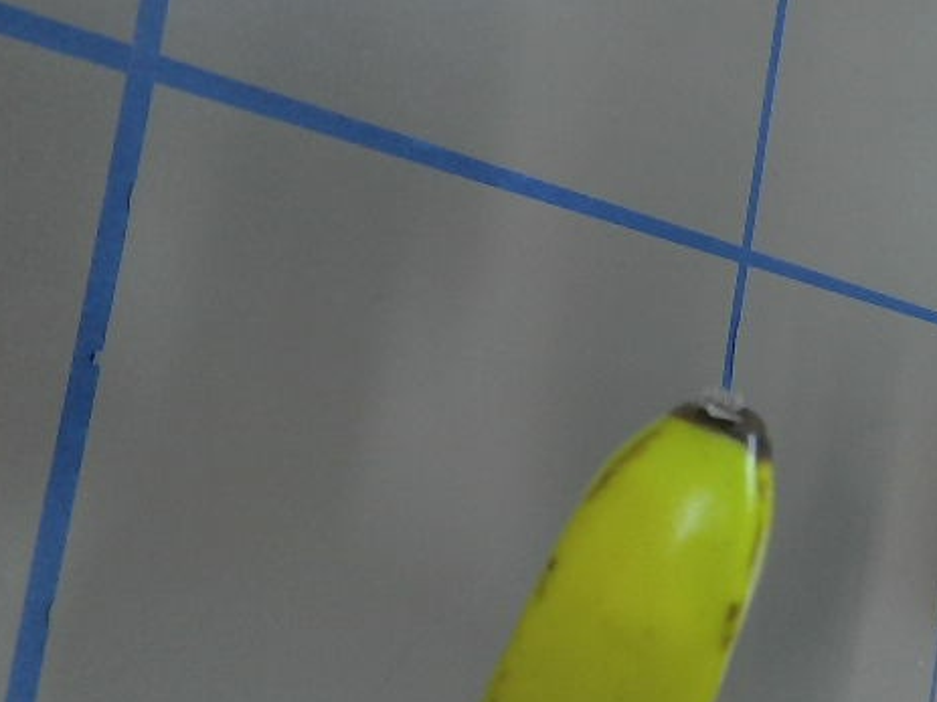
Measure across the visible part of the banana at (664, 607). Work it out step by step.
True size: about 3.1 cm
Opposite edges: (554, 556), (735, 640)
Size in the image = sqrt((735 - 554)^2 + (640 - 556)^2) = 200 px
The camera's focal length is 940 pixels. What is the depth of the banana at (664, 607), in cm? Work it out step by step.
Depth = focal length * true size / size in the image = 940 * 3.1 / 200 = 14.6 cm
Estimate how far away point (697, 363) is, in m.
0.552
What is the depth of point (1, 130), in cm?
29.7
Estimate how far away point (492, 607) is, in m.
0.455
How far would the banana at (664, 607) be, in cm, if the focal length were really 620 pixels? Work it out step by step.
Depth = focal length * true size / size in the image = 620 * 3.1 / 200 = 9.6 cm
